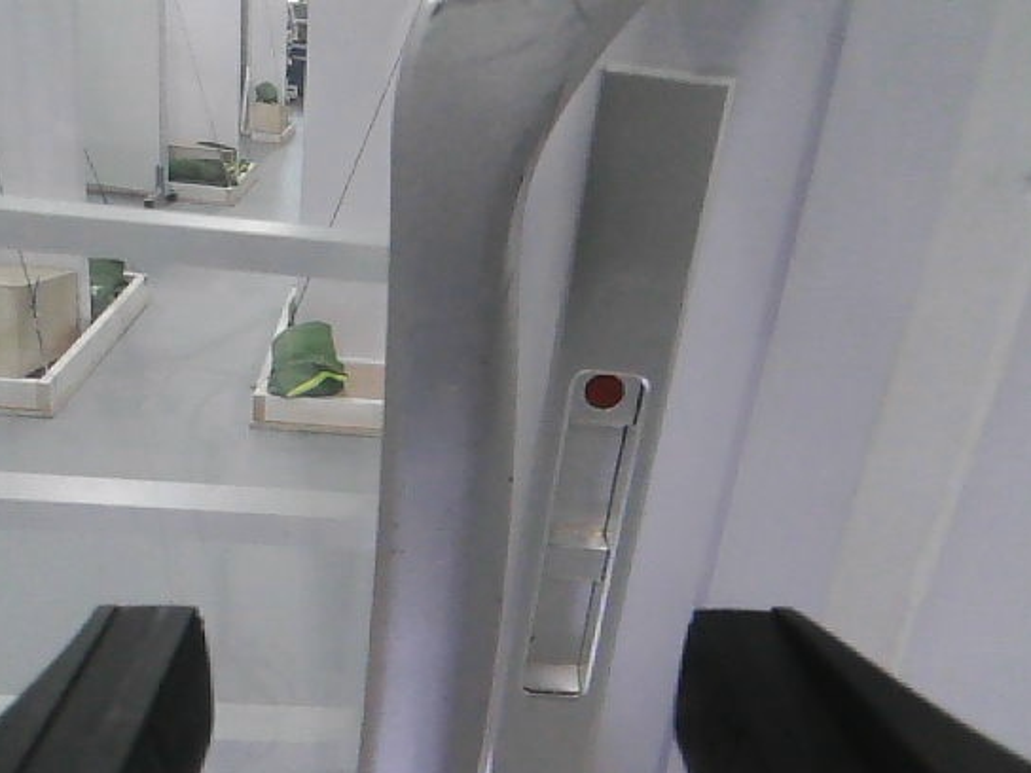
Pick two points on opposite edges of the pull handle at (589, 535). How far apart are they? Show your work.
True size ≈ 1.7 cm
Endpoints: (549, 528), (618, 540)
Size in pixels = √((618 - 549)² + (540 - 528)²) = 70 px
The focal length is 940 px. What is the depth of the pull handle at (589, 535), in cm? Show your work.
Depth = focal length × true size / size in pixels = 940 × 1.7 / 70 = 22.8 cm
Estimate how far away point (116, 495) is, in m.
0.295
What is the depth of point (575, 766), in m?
0.239
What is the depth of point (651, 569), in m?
0.225
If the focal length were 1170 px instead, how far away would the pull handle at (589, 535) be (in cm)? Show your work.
Depth = focal length × true size / size in pixels = 1170 × 1.7 / 70 = 28.4 cm
